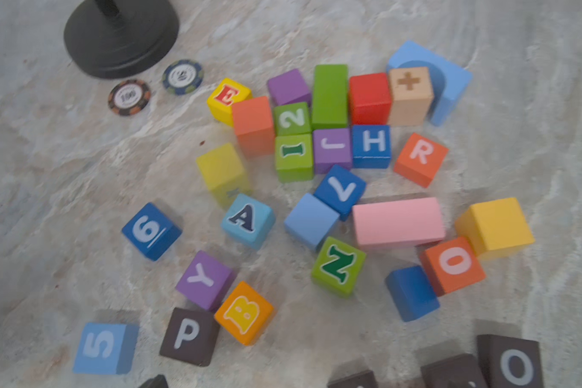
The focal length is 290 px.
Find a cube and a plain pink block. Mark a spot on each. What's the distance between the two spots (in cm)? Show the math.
Cube: at (151, 230), depth ≈ 21.9 cm
Plain pink block: at (392, 224), depth ≈ 20.6 cm
Offset across the image ≈ 18.0 cm
Depth offset = 21.9 - 20.6 = 1.3 cm
Distance = √(offset across the image² + depth offset²) = √(18.0² + 1.3²) = 18.0 cm
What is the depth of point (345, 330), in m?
0.20
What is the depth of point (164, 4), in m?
0.31
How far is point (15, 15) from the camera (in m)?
0.34
